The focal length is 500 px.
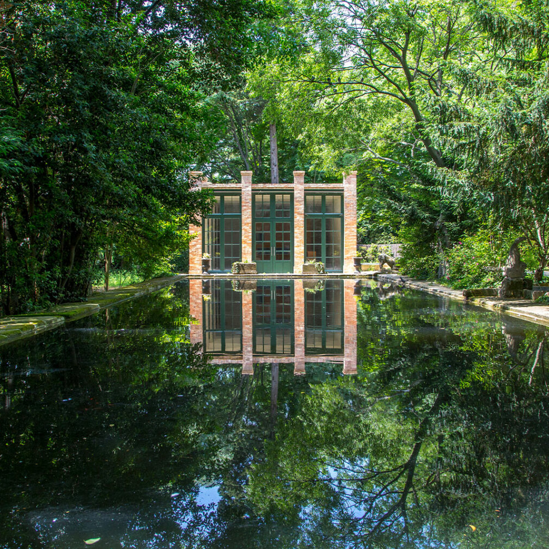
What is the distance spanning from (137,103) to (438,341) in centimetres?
702

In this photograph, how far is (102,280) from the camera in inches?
628

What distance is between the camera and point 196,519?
2.43m

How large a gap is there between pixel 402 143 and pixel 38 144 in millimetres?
15680

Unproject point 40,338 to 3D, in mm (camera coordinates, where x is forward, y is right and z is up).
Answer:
(7493, -3517, -967)

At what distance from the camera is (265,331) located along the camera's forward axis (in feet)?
26.8

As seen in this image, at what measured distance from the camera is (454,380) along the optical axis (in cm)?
492

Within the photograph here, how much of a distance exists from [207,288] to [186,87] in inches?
287

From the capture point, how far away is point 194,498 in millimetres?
2617

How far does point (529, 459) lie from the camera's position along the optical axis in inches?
122

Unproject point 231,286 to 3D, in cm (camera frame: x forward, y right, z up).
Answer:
(1926, -165, -46)

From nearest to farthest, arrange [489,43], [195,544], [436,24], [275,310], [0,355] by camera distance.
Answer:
[195,544] → [0,355] → [275,310] → [489,43] → [436,24]

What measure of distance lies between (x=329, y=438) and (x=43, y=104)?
8.01 m

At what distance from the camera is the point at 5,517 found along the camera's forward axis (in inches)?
96.0

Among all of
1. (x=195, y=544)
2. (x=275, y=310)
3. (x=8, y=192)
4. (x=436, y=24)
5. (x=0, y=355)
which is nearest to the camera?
(x=195, y=544)

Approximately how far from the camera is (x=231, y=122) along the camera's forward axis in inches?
1399

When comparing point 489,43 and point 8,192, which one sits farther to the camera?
point 489,43

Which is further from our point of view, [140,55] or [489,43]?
[489,43]

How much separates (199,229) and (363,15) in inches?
536

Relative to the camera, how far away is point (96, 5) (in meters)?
10.5

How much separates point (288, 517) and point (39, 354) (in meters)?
4.94

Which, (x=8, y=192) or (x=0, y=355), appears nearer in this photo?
(x=0, y=355)

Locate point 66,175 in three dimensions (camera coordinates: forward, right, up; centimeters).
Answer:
(945, -393, 187)
